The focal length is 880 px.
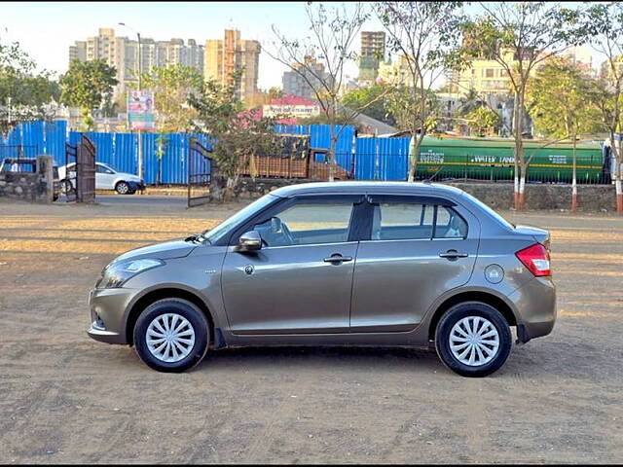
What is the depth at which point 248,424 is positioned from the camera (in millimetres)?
6016

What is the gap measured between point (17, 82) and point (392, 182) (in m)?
24.5

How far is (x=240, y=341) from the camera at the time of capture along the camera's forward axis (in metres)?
7.44

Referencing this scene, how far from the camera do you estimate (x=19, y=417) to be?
6074 millimetres

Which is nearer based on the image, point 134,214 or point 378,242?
point 378,242

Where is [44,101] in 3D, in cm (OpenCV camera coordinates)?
(-954, -471, 3156)

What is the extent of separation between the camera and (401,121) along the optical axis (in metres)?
36.8

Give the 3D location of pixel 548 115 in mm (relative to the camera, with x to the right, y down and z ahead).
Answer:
(12182, -6079, 45438)

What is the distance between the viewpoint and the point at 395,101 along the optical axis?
3209 centimetres

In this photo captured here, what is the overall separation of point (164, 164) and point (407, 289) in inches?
1379

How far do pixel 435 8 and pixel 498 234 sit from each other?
20.8m

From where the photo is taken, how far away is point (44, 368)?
24.6 ft

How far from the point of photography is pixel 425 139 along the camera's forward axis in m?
33.5

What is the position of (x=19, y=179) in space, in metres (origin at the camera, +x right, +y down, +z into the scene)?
(-8.80, -1.63, 26.67)

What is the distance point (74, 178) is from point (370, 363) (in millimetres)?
22244

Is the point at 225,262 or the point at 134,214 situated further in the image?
the point at 134,214

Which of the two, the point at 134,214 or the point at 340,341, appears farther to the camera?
the point at 134,214

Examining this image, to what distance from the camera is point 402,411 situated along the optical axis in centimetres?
641

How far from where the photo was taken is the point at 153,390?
6836 millimetres

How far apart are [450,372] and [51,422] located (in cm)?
335

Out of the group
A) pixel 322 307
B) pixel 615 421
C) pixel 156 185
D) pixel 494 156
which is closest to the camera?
pixel 615 421

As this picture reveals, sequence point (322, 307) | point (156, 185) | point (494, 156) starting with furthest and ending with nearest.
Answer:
1. point (156, 185)
2. point (494, 156)
3. point (322, 307)

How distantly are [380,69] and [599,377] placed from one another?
49.6 meters
